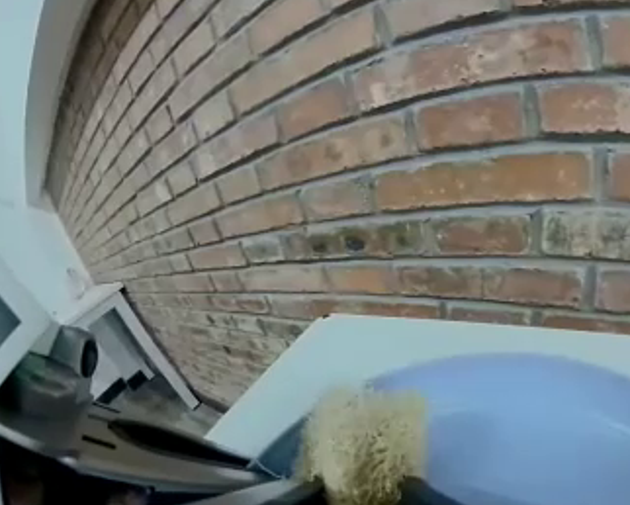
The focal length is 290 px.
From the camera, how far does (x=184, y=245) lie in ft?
2.463

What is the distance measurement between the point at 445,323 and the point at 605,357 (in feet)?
0.444

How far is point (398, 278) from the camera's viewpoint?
399mm

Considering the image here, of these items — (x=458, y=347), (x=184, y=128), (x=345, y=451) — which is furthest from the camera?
(x=184, y=128)

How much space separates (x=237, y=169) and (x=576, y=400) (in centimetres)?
53.0

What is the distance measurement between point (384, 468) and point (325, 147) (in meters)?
0.376

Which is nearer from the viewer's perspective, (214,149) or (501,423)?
(501,423)

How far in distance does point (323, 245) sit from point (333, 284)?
0.068 m

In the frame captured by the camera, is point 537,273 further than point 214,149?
No

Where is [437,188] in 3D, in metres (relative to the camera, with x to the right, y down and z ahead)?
(0.134, -0.076, 0.320)

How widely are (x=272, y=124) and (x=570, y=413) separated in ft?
1.507

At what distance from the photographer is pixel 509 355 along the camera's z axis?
136mm

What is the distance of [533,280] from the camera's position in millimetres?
280

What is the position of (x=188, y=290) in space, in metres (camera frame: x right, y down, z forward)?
(-0.378, 0.101, 0.865)

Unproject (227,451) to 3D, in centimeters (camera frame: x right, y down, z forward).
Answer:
(-5.2, 10.6, 13.7)

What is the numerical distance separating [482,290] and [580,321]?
125 mm

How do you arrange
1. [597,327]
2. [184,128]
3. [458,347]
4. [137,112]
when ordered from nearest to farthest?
[458,347] < [597,327] < [184,128] < [137,112]

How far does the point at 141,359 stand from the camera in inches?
78.69

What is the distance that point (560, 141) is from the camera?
223 mm

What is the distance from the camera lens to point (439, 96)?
0.283 metres

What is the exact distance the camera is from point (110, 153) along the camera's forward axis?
81.2 centimetres

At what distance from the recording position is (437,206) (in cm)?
32.7

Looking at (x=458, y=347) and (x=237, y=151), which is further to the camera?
(x=237, y=151)
